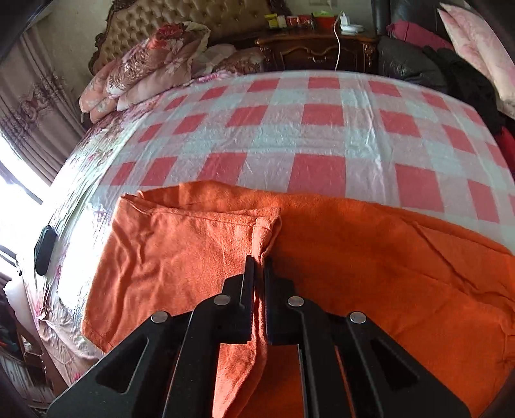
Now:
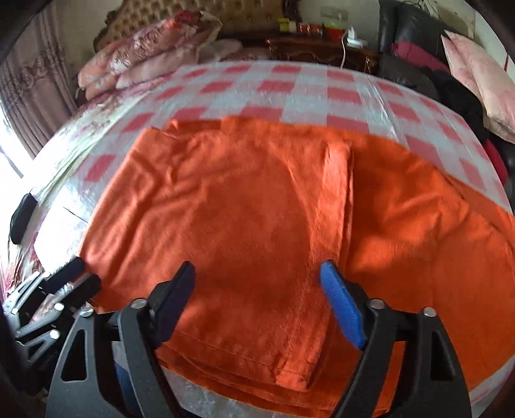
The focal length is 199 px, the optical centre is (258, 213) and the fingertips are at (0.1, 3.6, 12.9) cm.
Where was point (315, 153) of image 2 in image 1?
[243, 235]
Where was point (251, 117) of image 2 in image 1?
[205, 181]
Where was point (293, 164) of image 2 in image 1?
[225, 247]
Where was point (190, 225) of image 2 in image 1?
[154, 307]
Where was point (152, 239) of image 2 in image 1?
[133, 313]
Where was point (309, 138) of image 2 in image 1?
[241, 215]
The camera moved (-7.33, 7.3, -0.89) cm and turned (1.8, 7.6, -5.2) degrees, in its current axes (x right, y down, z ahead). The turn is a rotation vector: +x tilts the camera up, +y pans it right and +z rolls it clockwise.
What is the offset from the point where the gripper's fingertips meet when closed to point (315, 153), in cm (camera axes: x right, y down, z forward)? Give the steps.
In image 1: (243, 235)
Lens distortion: small
Without the rotation = (243, 235) rotated by (-1.8, -7.6, 5.2) degrees = (214, 239)
Shift in x = 214 - 315 = -101 px
Pixels from centre = 214 - 258 = -44 px
Depth = (focal length · move right - pixels from centre · move ahead) / shift = (199 · (-7.33) - (-44) · (-0.89)) / (-101) = (-1458.67 - 39.16) / (-101) = -1497.83 / (-101) = 14.8 cm
Right of the camera ≈ 4.5 cm
Down from the camera ≈ -4.8 cm
Offset = (right, down, depth) - fingertips = (4.5, -4.8, 14.8) - (0.1, 3.6, 12.9) = (4.4, -8.4, 1.9) cm
If I closed now, would that point be between the fingertips? no
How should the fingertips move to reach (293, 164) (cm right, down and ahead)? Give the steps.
In image 1: (225, 247)
Lens distortion: small
Without the rotation = (225, 247) rotated by (-1.8, -7.6, 5.2) degrees = (193, 250)
Shift in x = 193 - 293 = -100 px
Pixels from centre = 193 - 258 = -65 px
Depth = (focal length · move right - pixels from centre · move ahead) / shift = (199 · (-7.33) - (-65) · (-0.89)) / (-100) = (-1458.67 - 57.85) / (-100) = -1516.52 / (-100) = 15.2 cm
Right of the camera ≈ 2.7 cm
Down from the camera ≈ -3.9 cm
Offset = (right, down, depth) - fingertips = (2.7, -3.9, 15.2) - (0.1, 3.6, 12.9) = (2.6, -7.5, 2.3) cm
If I closed now, would that point be between the fingertips? no
